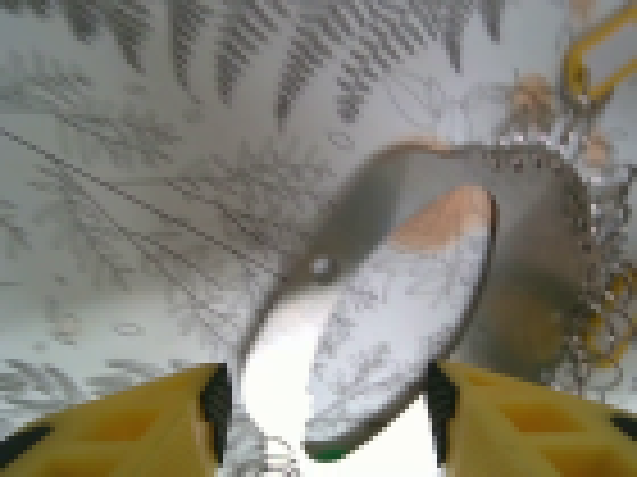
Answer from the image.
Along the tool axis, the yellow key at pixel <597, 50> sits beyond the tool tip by 0.098 metres.
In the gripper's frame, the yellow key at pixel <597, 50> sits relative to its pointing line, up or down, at 0.073 metres up.
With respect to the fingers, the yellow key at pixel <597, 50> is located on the right.
